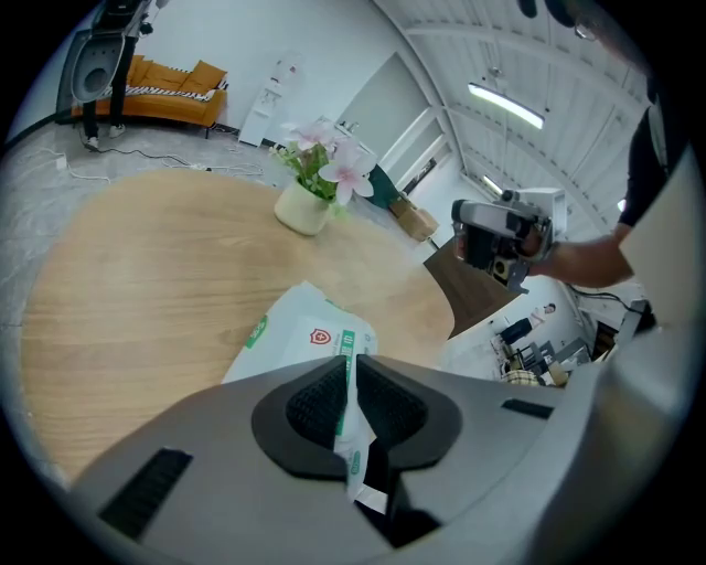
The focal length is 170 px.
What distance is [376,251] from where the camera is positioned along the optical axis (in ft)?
1.571

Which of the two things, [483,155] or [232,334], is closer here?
[232,334]

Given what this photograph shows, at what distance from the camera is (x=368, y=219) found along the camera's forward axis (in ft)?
8.040

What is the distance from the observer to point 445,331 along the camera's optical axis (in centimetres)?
42.2

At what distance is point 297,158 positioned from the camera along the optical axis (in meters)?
0.235

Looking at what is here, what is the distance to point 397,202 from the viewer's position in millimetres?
3914

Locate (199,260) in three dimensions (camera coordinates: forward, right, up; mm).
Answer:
(148, -171, 19)

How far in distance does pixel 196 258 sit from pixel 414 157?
16.294ft

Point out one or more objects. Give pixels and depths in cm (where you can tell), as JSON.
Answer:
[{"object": "pack", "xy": [297, 338]}, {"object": "pale pot", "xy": [302, 210], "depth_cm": 27.0}]

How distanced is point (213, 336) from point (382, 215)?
134.47 inches

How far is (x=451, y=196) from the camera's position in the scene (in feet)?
14.974

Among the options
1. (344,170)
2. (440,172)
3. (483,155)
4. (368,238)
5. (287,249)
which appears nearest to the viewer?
(344,170)

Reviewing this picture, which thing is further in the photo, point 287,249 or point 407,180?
point 407,180

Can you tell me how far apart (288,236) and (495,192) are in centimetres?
616.7

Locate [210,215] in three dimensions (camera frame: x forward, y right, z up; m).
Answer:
(0.192, -0.206, 0.091)

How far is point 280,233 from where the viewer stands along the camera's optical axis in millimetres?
266

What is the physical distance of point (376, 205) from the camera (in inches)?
137.86

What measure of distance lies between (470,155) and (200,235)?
580.8 cm
